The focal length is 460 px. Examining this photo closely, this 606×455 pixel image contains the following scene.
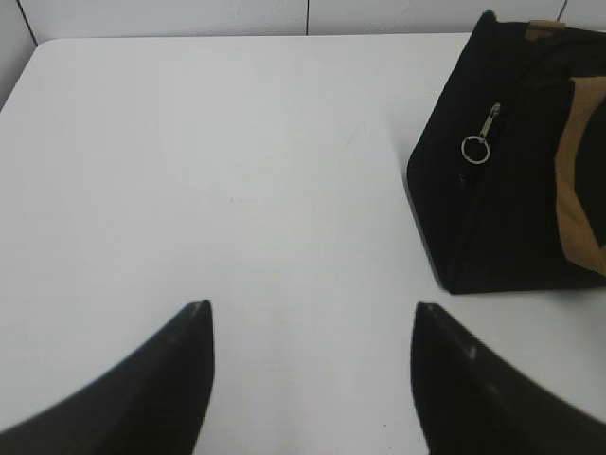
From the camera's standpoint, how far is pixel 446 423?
9.5 centimetres

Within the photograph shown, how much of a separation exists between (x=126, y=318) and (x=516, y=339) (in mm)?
307

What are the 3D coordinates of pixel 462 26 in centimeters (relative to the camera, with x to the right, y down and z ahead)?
(24.3, -28.2, 71.4)

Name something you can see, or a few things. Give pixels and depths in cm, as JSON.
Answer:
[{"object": "bag", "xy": [511, 208], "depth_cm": 34.1}]

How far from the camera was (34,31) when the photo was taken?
25.37 inches

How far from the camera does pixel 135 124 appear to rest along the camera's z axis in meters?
0.531

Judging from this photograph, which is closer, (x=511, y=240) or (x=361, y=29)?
(x=511, y=240)

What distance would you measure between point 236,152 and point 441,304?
26.3 cm

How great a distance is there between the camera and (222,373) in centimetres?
34.3

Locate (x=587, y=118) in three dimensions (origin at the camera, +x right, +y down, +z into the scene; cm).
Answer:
(18.2, -5.9, 30.0)

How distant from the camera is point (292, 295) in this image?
388mm

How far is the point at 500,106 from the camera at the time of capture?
0.319 m

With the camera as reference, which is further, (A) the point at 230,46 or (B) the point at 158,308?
(A) the point at 230,46

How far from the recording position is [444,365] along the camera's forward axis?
0.311 feet

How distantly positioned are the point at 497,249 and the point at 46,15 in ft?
2.081

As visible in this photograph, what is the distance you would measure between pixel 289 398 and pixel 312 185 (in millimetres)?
215

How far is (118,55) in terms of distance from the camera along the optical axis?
0.630 metres

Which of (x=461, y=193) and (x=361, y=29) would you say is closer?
(x=461, y=193)
